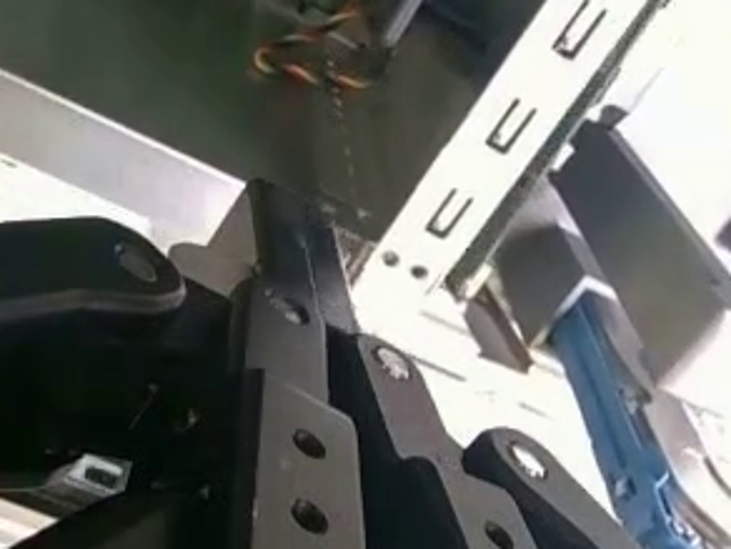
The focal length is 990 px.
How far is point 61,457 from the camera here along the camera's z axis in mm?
106

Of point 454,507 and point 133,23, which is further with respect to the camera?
point 133,23

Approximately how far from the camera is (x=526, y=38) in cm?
19.1

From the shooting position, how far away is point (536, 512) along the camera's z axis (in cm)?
11.1

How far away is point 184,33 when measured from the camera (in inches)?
10.90

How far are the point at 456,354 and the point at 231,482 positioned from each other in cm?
21.3

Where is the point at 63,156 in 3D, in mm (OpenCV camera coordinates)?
(-66, -26, 210)

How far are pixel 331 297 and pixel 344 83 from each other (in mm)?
165

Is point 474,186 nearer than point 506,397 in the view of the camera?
Yes

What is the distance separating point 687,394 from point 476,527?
20.1cm

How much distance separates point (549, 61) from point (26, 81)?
106 mm

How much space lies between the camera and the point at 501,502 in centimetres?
10.1

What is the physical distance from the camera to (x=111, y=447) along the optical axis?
0.109 m

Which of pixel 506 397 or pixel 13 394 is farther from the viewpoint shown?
pixel 506 397

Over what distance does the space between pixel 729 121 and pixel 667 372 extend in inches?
5.91

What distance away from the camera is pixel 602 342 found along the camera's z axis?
1.196 feet

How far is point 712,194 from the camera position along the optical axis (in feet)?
1.328

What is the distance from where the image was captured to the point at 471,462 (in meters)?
0.116

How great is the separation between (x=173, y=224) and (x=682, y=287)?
0.149 m

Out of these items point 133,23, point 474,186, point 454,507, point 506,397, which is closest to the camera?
point 454,507

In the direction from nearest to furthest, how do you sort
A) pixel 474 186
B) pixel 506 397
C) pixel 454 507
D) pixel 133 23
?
pixel 454 507
pixel 474 186
pixel 133 23
pixel 506 397

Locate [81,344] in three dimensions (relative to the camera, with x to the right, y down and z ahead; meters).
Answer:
(-0.030, 0.007, 0.100)

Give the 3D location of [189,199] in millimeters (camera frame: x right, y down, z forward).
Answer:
(-40, -17, 218)
